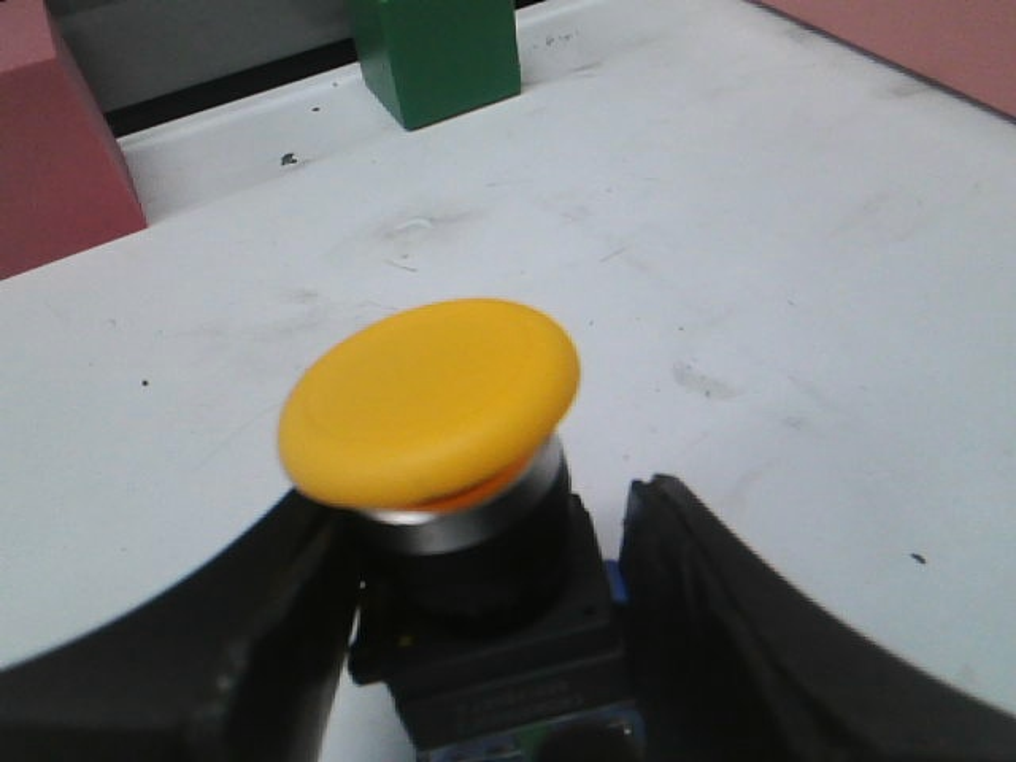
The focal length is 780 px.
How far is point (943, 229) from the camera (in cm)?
22.1
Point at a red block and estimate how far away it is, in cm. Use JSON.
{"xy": [69, 199], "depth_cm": 24.5}
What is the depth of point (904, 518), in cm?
15.9
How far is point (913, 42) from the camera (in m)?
0.267
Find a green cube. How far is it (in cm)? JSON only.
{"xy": [438, 59], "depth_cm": 27.6}
